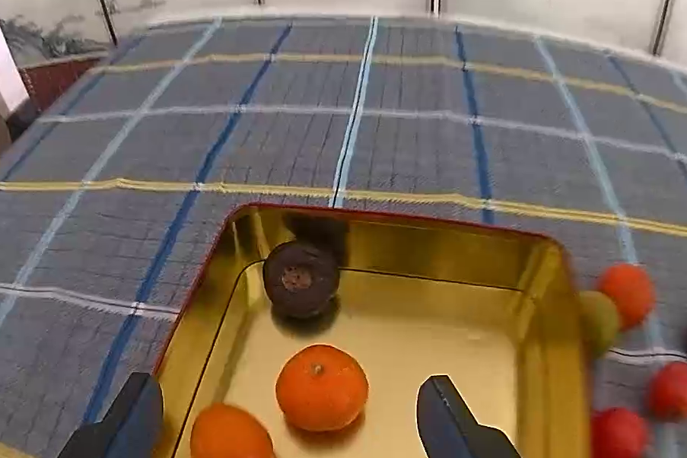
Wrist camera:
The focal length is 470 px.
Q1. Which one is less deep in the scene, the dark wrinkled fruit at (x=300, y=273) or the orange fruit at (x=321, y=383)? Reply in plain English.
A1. Between the dark wrinkled fruit at (x=300, y=273) and the orange fruit at (x=321, y=383), the one closer to the camera is the orange fruit.

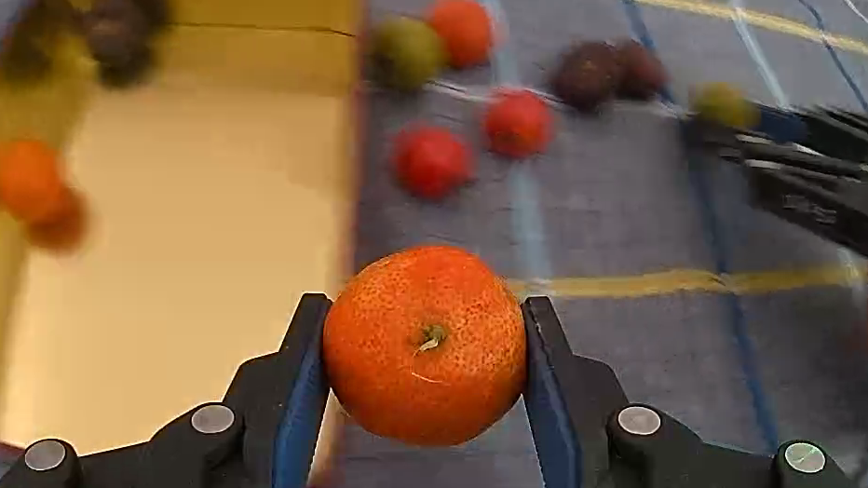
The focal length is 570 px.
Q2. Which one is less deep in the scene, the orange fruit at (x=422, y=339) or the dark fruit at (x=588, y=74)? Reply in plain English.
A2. Between the orange fruit at (x=422, y=339) and the dark fruit at (x=588, y=74), the one closer to the camera is the orange fruit.

